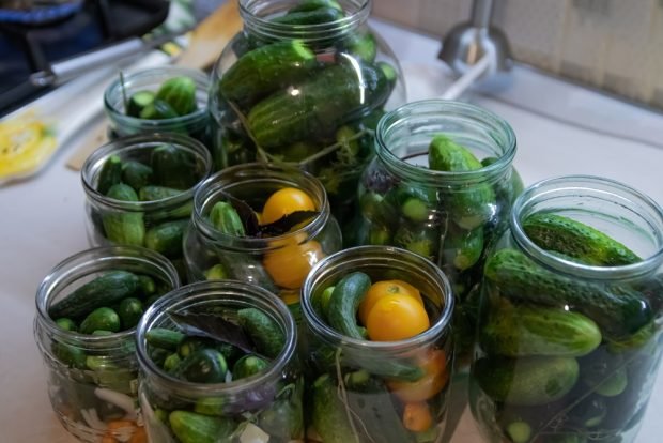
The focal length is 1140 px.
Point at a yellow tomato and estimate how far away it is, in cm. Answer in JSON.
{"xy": [386, 291], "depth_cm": 65.7}
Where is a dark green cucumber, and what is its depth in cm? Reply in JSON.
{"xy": [568, 292], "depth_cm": 61.7}
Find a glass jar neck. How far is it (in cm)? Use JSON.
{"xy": [204, 304], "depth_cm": 66.5}
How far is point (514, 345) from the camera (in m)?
0.64
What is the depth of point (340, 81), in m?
0.74
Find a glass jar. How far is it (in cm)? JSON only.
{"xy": [440, 196], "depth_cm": 69.3}
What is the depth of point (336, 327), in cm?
62.9
